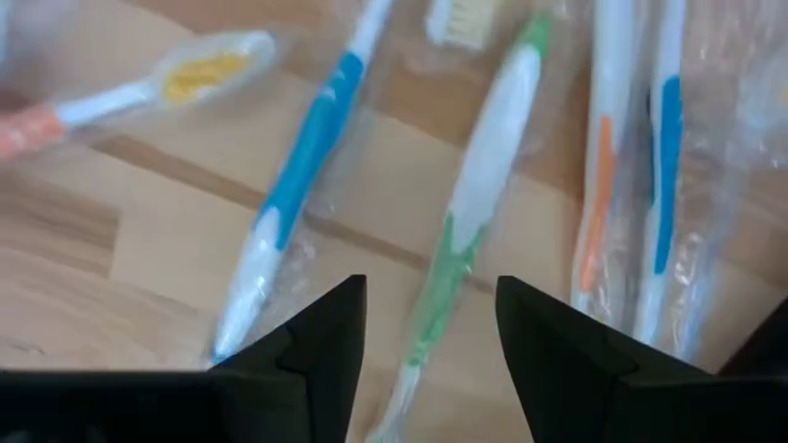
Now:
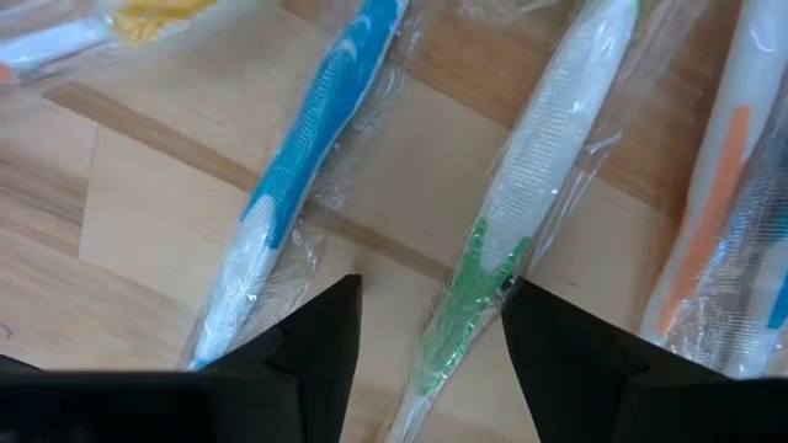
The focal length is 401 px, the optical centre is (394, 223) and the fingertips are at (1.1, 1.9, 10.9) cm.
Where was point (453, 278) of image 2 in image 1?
[431, 263]
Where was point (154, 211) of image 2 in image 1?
[177, 231]
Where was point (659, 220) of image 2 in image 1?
[569, 202]
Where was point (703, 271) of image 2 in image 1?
[603, 237]
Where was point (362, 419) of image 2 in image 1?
[365, 398]
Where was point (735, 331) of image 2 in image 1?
[632, 280]
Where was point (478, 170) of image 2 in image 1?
[436, 176]
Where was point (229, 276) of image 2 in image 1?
[245, 276]
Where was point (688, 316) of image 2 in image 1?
[599, 271]
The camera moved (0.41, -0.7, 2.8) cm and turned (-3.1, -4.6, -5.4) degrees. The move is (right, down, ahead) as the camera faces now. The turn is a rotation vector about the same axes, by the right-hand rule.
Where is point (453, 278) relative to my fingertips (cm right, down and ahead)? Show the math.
In image 1: (431, 263)
Lens distortion: small
Corrected for the turn = (431, 263) rotated by (3.1, 4.6, 5.4) degrees = (461, 246)
Disparity in y = 246 - 278 = -32 px
Pixels from centre = 246 - 223 = 23 px
Depth = (focal length · move down - pixels from centre · move ahead) / disparity = (401 · (-0.7) - 23 · 2.8) / (-32) = (-280.7 - 64.4) / (-32) = -345.1 / (-32) = 10.8 cm
Right of the camera = (x - centre x) · depth / focal length = (453 - 394) · 10.8 / 401 = 1.6 cm
Down from the camera = (y - centre y) · depth / focal length = (278 - 223) · 10.8 / 401 = 1.5 cm
Offset = (right, down, depth) - fingertips = (1.6, 1.5, 10.8) - (1.1, 1.9, 10.9) = (0.5, -0.4, -0.1) cm
Would the fingertips close on that exact spot? yes
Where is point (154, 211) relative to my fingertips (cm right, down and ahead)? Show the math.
In image 1: (177, 231)
Lens distortion: small
Corrected for the turn = (177, 231) rotated by (3.1, 4.6, 5.4) degrees = (218, 191)
Disparity in x = 218 - 154 = 64 px
Pixels from centre = 218 - 394 = -176 px
Depth = (focal length · move right - pixels from centre · move ahead) / disparity = (401 · 0.41 - (-176) · 2.8) / 64 = (164.41 - (-492.8)) / 64 = 657.21 / 64 = 10.3 cm
Right of the camera = (x - centre x) · depth / focal length = (154 - 394) · 10.3 / 401 = -6.2 cm
Down from the camera = (y - centre y) · depth / focal length = (211 - 223) · 10.3 / 401 = -0.3 cm
Offset = (right, down, depth) - fingertips = (-6.2, -0.3, 10.3) - (1.1, 1.9, 10.9) = (-7.3, -2.2, -0.6) cm
Would the fingertips close on that exact spot? no
